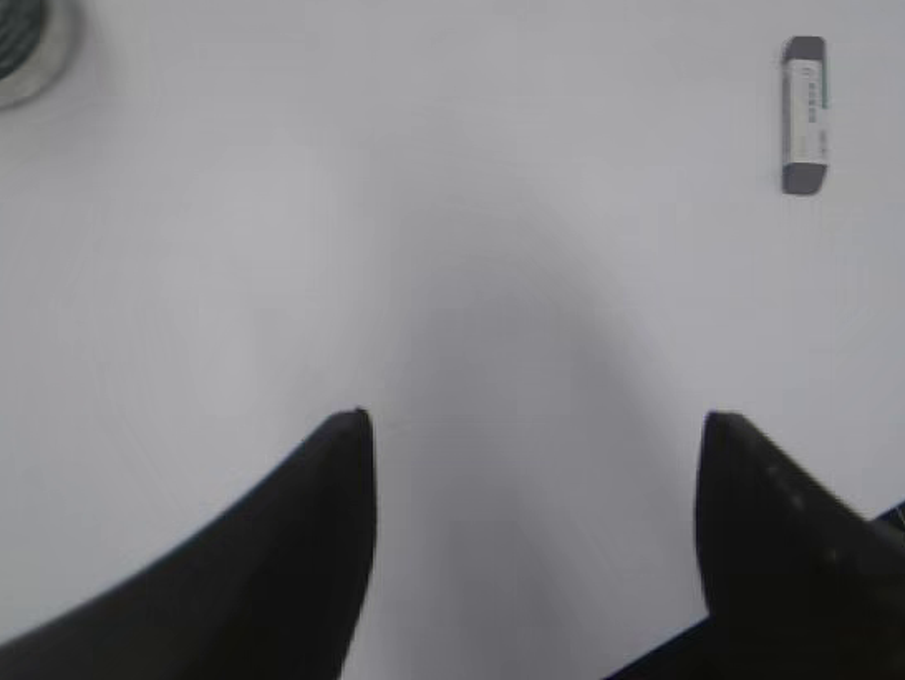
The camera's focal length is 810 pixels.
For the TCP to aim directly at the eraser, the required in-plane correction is 11.3 cm right and 1.2 cm up.
